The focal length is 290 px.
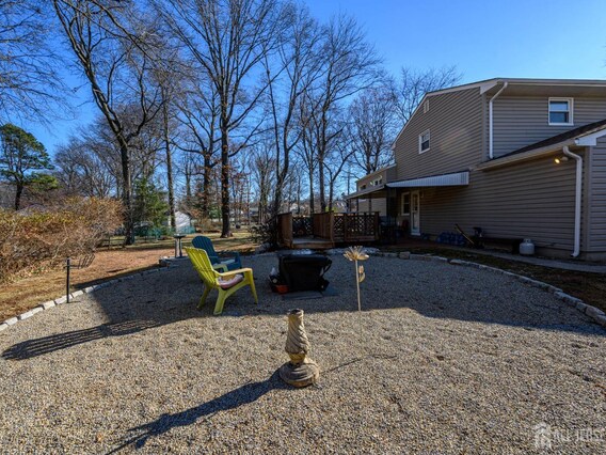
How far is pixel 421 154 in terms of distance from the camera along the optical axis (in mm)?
13019

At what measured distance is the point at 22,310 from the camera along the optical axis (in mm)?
4037

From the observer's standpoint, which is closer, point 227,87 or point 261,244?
point 261,244

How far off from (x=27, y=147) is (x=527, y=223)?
29.0 metres

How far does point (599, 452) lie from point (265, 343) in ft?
7.85

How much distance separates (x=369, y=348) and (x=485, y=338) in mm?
1235

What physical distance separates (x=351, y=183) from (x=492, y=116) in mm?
23625

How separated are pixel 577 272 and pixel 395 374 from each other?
555 cm

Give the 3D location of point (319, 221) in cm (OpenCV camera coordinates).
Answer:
(61, -21, 1031)

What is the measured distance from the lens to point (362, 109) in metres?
25.5

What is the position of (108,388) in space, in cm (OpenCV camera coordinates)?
(-148, 122, 219)

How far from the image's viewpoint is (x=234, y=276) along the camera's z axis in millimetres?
4169

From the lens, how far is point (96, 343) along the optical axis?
3007 millimetres

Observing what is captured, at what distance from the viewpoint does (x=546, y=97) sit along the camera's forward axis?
9261mm

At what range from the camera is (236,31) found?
15582mm

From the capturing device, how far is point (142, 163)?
21.6 metres

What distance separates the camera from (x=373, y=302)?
412 cm

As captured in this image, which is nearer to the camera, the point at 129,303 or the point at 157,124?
the point at 129,303

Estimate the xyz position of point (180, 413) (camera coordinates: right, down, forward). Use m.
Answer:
(-0.80, 1.22, 1.87)

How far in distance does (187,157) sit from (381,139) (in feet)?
60.8

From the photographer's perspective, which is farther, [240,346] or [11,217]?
[11,217]

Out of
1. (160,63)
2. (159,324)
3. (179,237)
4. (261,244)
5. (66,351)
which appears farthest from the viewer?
(261,244)

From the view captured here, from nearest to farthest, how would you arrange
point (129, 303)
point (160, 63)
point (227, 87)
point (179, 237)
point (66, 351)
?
point (66, 351) → point (129, 303) → point (160, 63) → point (179, 237) → point (227, 87)
